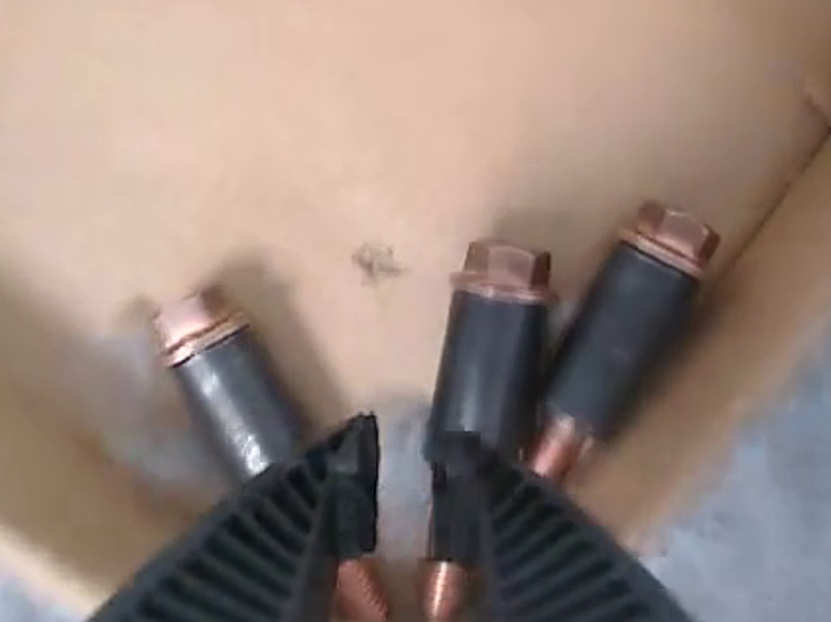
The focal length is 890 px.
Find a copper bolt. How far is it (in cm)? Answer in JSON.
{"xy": [660, 231], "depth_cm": 16.6}
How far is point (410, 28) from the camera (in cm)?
18.0
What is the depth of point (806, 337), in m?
0.14
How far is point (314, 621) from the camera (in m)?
0.10
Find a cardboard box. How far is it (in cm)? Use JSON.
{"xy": [463, 34], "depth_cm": 18.0}
